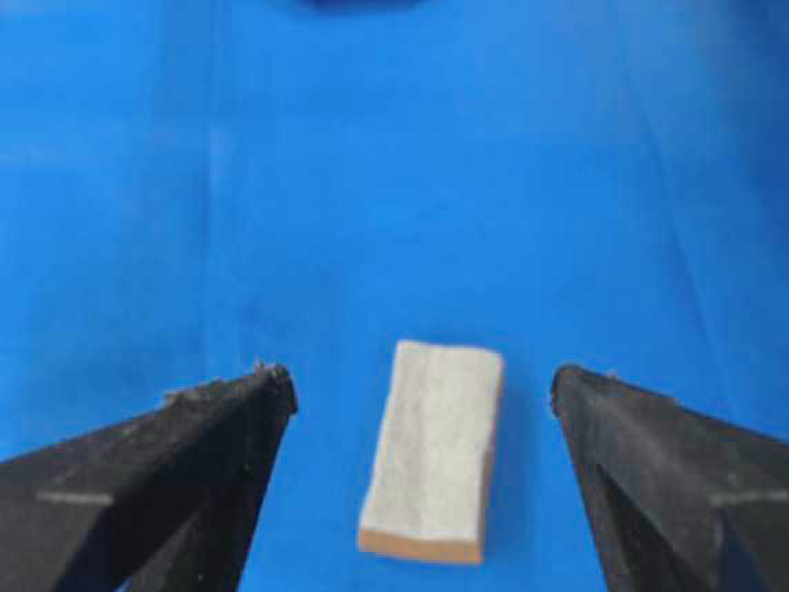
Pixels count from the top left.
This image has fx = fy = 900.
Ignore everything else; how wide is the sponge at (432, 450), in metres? Looks like 0.055 m.
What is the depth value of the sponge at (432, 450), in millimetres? It's roughly 427 mm from the lens.
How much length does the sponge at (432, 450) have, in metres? 0.110 m.
